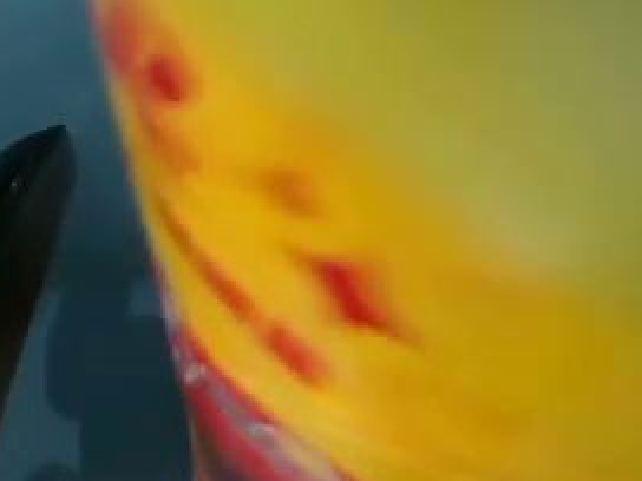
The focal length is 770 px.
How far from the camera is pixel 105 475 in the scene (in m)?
0.201

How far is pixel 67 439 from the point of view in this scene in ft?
0.667

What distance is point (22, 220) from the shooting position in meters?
0.108

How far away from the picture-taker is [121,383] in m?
0.211

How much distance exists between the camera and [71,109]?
0.784 feet

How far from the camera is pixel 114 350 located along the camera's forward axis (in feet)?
0.702
